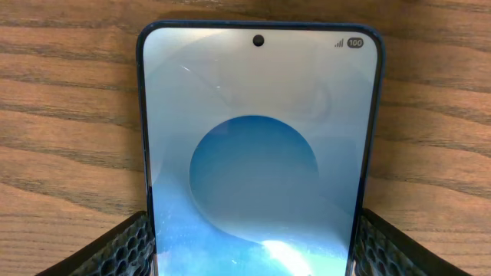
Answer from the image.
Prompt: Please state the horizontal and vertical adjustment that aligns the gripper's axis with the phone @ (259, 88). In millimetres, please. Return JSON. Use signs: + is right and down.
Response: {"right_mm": 5, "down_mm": -53}

